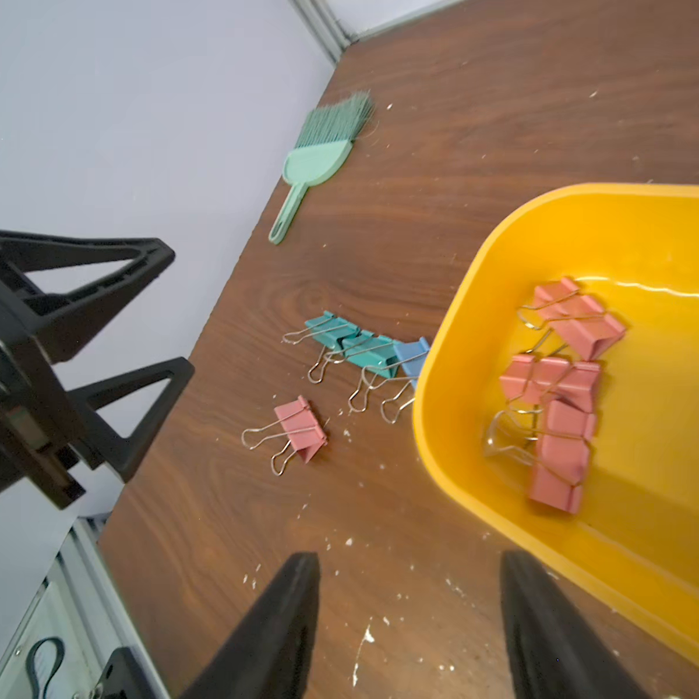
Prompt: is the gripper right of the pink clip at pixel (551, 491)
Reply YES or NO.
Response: NO

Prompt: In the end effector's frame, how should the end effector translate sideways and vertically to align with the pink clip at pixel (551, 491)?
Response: You'd move 8.5 cm right and 6.7 cm down.

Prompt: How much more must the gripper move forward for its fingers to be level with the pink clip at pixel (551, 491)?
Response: 9.5 cm more.

